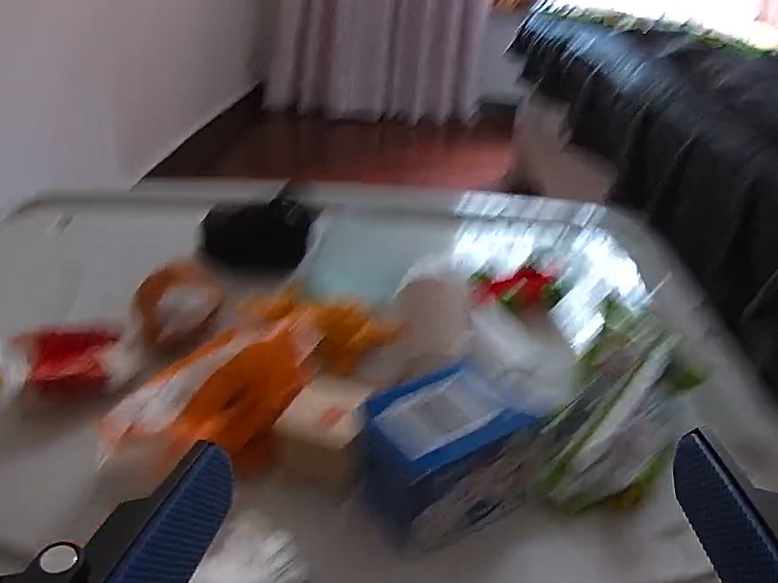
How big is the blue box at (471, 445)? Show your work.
Physical size ~ 7.7 cm
Endpoints: (365, 486), (538, 420)
Size in the image = sqrt((538 - 365)**2 + (486 - 420)**2) = 185 px
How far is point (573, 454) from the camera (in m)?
0.246
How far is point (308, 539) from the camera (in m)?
0.214
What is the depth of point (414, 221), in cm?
47.8
